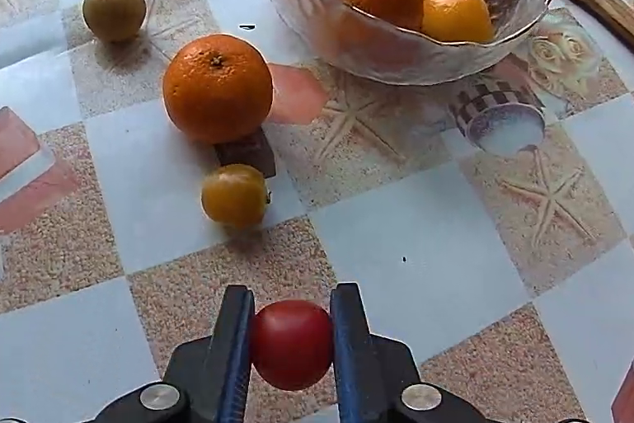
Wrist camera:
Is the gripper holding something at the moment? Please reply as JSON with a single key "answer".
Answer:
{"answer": "yes"}
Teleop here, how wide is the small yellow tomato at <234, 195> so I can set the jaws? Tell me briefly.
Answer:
I'd say 22 millimetres.
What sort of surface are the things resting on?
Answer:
A checkered, seashore-patterned tabletop covering
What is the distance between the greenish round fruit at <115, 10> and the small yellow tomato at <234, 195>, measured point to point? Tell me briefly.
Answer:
About 93 millimetres, straight-line.
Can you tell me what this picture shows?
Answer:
A black gripper holds a small round red fruit above a patterned checkered tabletop, with an orange, other small round fruits and a glass bowl of fruit beyond it.
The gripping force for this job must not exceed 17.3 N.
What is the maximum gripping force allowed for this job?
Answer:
17.3 N
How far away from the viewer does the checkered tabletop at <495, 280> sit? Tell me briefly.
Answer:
That's 175 millimetres.
